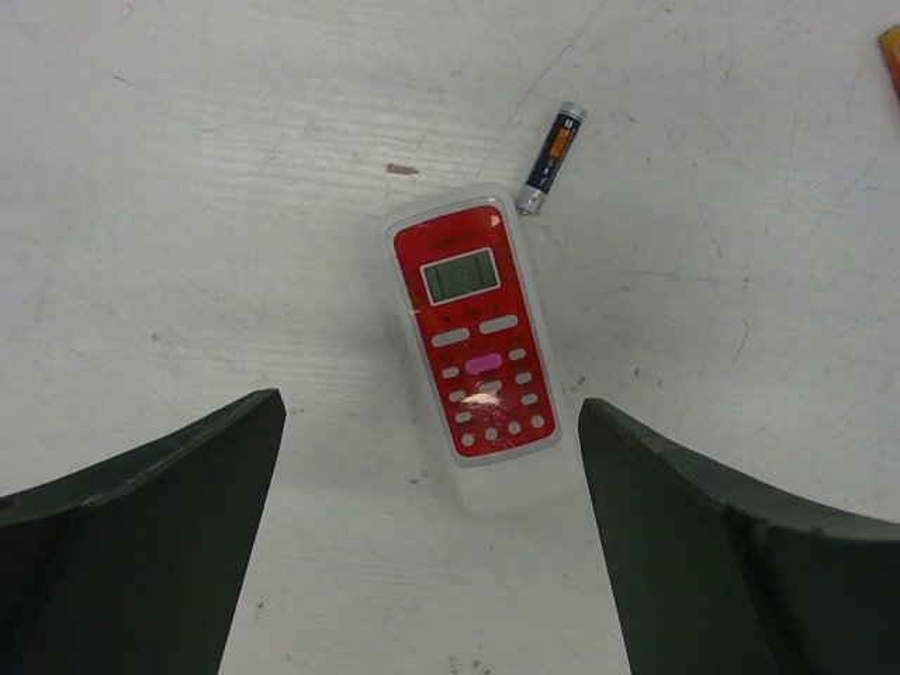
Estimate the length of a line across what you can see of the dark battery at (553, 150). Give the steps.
Actual size ≈ 4.3 cm
Edges: (523, 213), (576, 105)
Size in pixels = √((576 - 523)² + (213 - 105)²) = 120 px
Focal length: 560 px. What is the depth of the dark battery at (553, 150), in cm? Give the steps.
Distance = focal length · actual size / size in pixels = 560 · 4.3 / 120 = 20.1 cm
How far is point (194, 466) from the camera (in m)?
0.10
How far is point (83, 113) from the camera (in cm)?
21.0
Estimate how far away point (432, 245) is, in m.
0.20
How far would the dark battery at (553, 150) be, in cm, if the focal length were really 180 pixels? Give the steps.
Distance = focal length · actual size / size in pixels = 180 · 4.3 / 120 = 6.5 cm
